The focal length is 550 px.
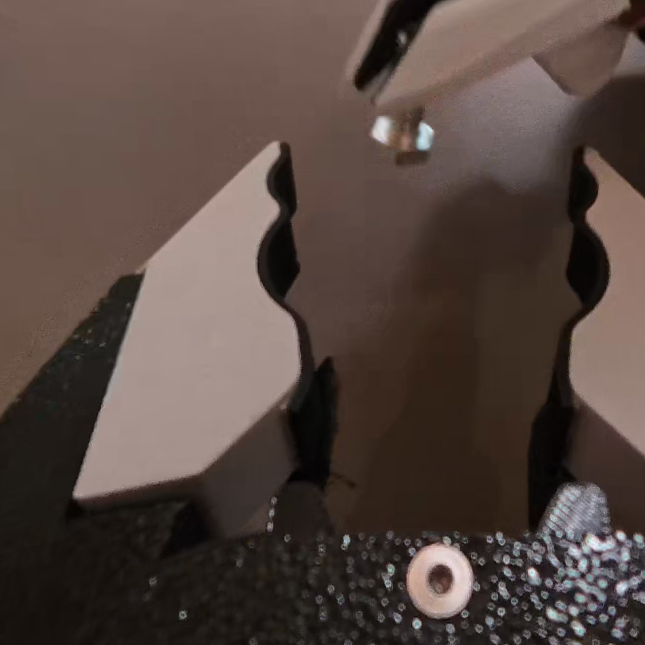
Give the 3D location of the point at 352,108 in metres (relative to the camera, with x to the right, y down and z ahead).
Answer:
(0.013, -0.088, 0.212)

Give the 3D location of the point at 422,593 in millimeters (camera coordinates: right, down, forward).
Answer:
(10, 24, 57)

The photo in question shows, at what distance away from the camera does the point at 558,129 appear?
191 millimetres

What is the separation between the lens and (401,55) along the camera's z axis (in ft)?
0.388

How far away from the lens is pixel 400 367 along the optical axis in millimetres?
177

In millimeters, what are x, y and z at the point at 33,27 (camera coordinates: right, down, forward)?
(-129, -137, 257)

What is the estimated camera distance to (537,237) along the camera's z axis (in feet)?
0.591

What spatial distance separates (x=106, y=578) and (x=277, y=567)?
1.8 cm

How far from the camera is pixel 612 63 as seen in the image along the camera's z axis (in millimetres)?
135

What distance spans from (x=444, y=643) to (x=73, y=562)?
38mm

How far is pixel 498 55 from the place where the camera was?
0.110 meters

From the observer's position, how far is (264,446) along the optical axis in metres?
0.075

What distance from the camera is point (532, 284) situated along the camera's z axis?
17.6 cm

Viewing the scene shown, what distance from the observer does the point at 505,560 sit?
55 millimetres
